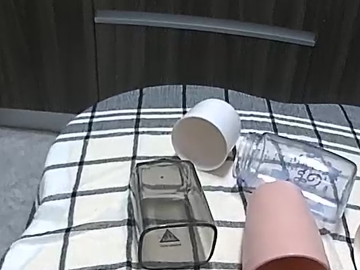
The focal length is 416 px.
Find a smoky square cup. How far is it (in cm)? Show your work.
Pixel: (170, 215)
Edge pixels: (131, 220), (209, 208)
Apparent size = √((209 - 131)² + (220 - 208)²) = 79 px
True size ≈ 7.6 cm
Distance from the camera = focal length · true size / apparent size = 416 · 7.6 / 79 = 40.0 cm
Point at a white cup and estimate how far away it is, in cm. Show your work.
Pixel: (206, 133)
Edge pixels: (187, 112), (231, 156)
Apparent size = √((231 - 187)² + (156 - 112)²) = 62 px
True size ≈ 6.8 cm
Distance from the camera = focal length · true size / apparent size = 416 · 6.8 / 62 = 45.6 cm
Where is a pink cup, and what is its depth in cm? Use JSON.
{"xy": [280, 252], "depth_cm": 29.3}
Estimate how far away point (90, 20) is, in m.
1.073
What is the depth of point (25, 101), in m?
1.293
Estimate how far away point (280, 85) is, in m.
1.079
